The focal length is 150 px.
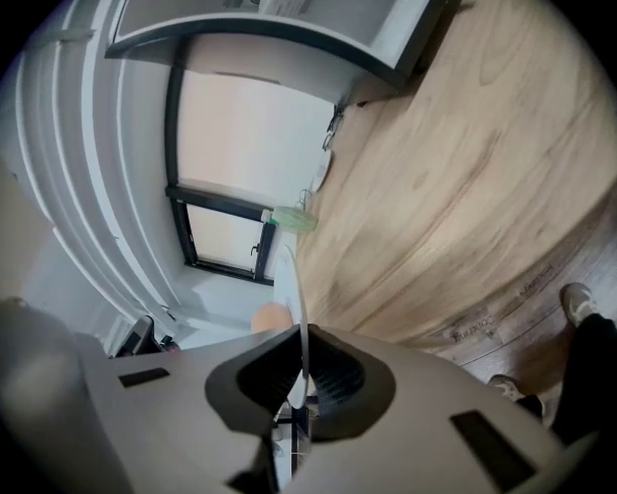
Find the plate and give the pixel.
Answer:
(290, 276)

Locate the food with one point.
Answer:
[272,319]

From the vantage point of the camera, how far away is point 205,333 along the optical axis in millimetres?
1747

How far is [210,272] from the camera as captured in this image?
1.534 m

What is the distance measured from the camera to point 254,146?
0.836 m

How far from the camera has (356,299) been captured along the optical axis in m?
0.183

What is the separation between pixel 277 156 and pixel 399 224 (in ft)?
3.186

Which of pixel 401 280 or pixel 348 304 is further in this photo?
pixel 348 304

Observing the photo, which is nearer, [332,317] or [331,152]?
[332,317]

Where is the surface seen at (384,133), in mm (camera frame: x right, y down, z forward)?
(120, -179, 194)

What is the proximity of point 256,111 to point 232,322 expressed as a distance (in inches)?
88.02

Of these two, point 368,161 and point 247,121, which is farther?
point 247,121

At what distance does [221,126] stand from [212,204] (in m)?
0.546

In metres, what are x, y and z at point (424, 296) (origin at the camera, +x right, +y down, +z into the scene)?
(0.091, 0.039, 0.099)

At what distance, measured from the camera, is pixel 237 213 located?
1.082m

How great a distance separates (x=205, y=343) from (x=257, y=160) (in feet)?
7.654

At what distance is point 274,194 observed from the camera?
1.069 m

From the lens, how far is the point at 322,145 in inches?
33.10

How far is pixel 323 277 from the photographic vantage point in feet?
0.986
